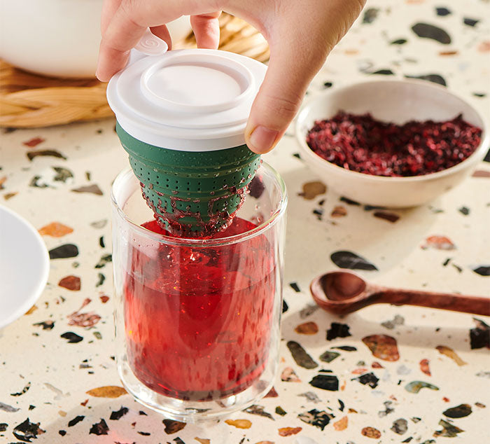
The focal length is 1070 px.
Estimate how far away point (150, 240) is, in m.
0.537
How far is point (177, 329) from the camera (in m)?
0.555
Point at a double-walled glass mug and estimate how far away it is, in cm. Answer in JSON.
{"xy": [198, 304], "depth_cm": 54.5}
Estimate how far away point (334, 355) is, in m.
0.632
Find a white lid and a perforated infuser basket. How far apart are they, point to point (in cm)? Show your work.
White lid: pixel (187, 98), depth ≈ 50.0 cm
Perforated infuser basket: pixel (188, 134), depth ≈ 48.3 cm
Difference in the image plane ≈ 1.8 cm
Depth difference = 50.0 - 48.3 = 1.7 cm
Total distance = sqrt(difference in the image plane^2 + depth difference^2) = sqrt(1.8^2 + 1.7^2) = 2.5 cm
